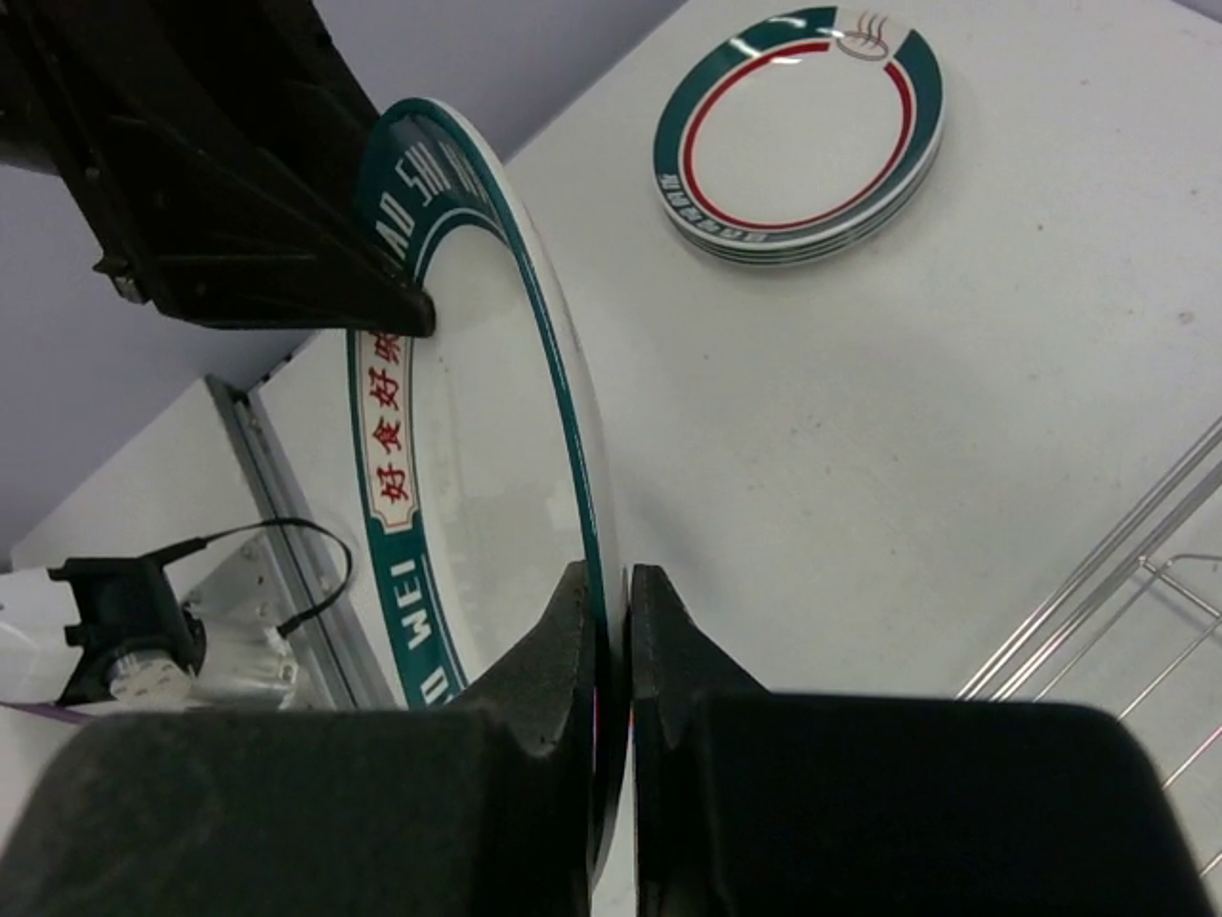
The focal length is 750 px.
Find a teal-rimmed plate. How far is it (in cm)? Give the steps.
Position in the image: (795, 132)
Edge pixels: (660, 197), (937, 59)
Size in the image = sqrt((937 - 660)**2 + (197 - 59)**2) = 309 px
Actual size ~ 19.8 cm
Distance from the camera = focal length * actual size / size in the image = 750 * 19.8 / 309 = 48.1 cm
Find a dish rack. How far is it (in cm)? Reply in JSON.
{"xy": [1127, 640], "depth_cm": 37.4}
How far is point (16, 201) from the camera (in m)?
0.530
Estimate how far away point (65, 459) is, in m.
0.697
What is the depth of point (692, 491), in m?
0.490
